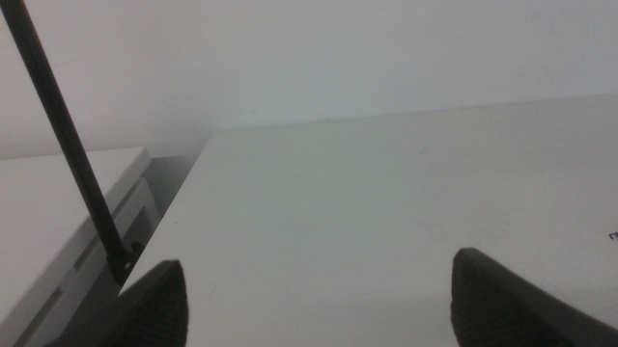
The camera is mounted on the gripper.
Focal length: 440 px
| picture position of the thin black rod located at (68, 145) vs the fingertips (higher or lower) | higher |
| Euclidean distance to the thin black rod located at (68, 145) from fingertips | 39cm |
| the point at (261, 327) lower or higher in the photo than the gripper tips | lower |
